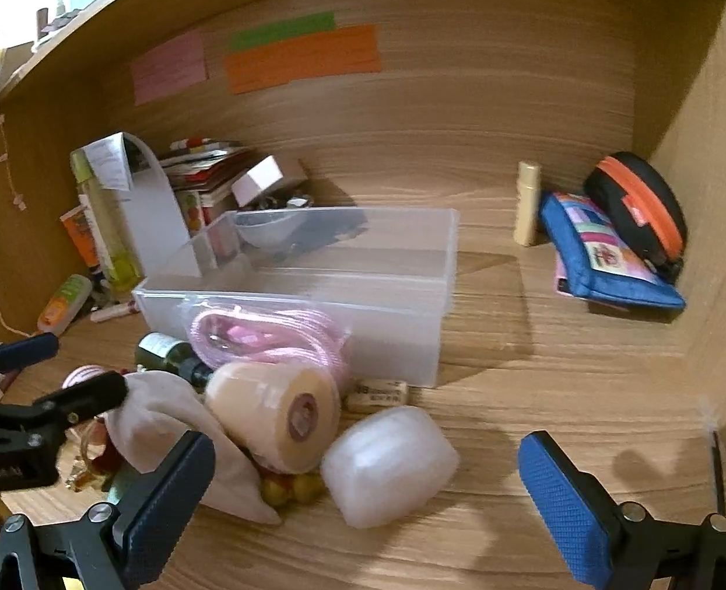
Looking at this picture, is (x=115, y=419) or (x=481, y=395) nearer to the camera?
(x=115, y=419)

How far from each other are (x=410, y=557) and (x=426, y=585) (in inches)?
0.73

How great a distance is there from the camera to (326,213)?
1.174ft

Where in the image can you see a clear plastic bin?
(407, 332)

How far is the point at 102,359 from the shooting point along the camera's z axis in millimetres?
317

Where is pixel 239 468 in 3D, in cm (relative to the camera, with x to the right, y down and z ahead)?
(-6.7, 9.2, 16.9)

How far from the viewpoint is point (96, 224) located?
1.239 feet

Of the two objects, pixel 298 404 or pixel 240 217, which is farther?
pixel 240 217

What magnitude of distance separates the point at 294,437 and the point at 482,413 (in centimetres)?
12.5

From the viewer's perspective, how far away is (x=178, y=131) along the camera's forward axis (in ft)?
1.51

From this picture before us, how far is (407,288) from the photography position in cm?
35.3

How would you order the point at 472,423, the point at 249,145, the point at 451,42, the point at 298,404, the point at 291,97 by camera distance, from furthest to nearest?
the point at 249,145 > the point at 291,97 > the point at 451,42 > the point at 472,423 > the point at 298,404

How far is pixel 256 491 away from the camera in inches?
6.81

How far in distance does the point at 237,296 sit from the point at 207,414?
8.8 cm

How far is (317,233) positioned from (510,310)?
20.8 cm

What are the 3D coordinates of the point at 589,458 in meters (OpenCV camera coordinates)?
(0.144, 0.099, 0.177)

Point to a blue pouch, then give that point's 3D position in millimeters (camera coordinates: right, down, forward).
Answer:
[605, 256], at (211, -39, 264)

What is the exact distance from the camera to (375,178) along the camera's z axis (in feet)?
1.50

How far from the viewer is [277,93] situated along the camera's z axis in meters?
0.41
